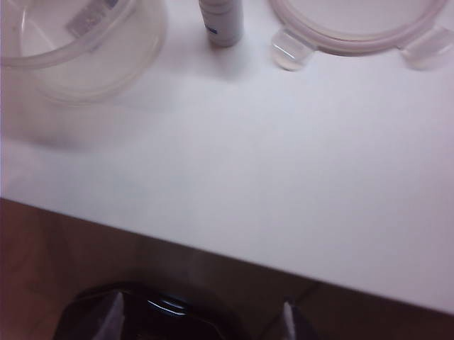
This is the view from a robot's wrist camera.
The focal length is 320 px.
Query: What move in the gripper's own frame would carry the fingertips to the lid near (345, 27)?
Result: Right: 99 millimeters / up: 41 millimeters / forward: 229 millimeters
Query: What depth would a depth sensor at the camera report for the bottle near (223, 14)?
Result: ~234 millimeters
